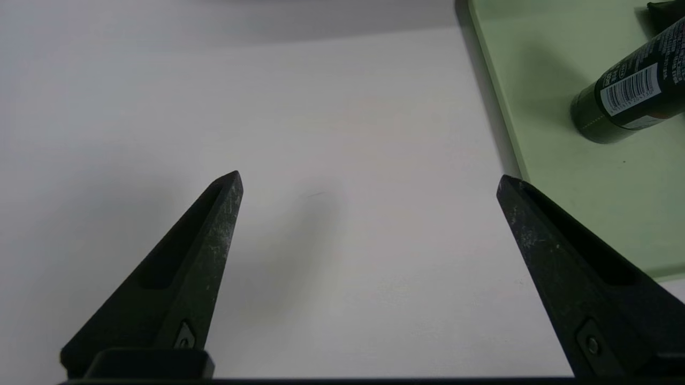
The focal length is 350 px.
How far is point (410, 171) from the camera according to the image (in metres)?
0.250

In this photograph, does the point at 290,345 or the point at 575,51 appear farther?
the point at 575,51

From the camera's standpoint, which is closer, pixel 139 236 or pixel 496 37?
pixel 139 236

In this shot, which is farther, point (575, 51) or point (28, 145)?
point (575, 51)

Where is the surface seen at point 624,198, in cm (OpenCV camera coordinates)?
(20.8, 0.3, 25.2)

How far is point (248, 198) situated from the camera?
0.238m

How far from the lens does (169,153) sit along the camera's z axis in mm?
244

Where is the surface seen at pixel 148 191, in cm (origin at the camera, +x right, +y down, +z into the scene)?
(-13.3, -0.3, 23.6)

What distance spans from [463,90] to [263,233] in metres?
0.189

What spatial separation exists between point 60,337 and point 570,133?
37.7 centimetres

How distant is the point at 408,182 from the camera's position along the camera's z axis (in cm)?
24.8

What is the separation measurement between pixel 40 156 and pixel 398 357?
0.914ft

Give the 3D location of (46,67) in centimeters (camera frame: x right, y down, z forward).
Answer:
(-22.3, -9.6, 25.8)

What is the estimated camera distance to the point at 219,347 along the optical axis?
0.692ft

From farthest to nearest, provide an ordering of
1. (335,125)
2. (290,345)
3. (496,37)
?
(496,37) → (335,125) → (290,345)

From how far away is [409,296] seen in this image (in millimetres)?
226

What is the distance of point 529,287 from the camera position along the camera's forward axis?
23.2 cm

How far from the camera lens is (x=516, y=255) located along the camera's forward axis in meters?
0.237

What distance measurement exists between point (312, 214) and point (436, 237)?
87 mm

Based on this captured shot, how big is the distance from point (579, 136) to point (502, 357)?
0.579 ft

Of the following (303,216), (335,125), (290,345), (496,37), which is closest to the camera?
(290,345)

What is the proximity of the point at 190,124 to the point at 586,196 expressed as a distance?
295 millimetres

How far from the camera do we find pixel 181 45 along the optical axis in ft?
0.885
